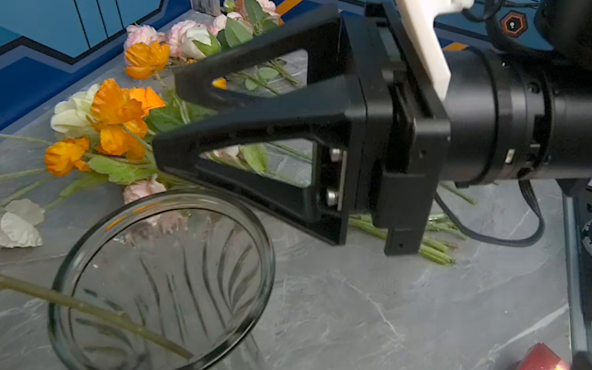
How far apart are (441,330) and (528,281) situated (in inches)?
4.90

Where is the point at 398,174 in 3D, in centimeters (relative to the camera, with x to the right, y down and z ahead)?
(3.7, -0.4, 14.6)

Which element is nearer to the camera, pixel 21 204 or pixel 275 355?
pixel 275 355

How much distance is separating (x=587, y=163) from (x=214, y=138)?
0.525 ft

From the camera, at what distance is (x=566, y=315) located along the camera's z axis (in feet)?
1.412

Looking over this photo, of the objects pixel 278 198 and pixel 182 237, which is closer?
pixel 278 198

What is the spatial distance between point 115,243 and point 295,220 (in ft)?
0.372

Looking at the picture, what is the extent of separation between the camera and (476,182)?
7.11 inches

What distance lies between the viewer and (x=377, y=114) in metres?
0.137

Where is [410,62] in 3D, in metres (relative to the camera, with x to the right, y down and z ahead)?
(0.045, -0.045, 0.157)

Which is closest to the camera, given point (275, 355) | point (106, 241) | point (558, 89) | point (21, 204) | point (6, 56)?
point (558, 89)

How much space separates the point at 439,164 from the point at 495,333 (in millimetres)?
350

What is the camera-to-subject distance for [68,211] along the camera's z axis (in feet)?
1.712

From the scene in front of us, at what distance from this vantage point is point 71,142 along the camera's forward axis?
469 mm

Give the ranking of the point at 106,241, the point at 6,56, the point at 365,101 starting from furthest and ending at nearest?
the point at 6,56 → the point at 106,241 → the point at 365,101

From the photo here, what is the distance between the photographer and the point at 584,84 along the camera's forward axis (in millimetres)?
163

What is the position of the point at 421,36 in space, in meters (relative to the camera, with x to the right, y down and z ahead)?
(0.044, -0.048, 0.137)

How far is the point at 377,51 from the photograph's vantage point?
0.163 metres

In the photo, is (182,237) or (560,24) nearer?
(560,24)

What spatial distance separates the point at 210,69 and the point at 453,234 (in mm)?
396

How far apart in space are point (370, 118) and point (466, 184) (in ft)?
0.241

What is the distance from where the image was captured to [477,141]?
0.164m

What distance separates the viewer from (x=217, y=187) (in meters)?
0.175
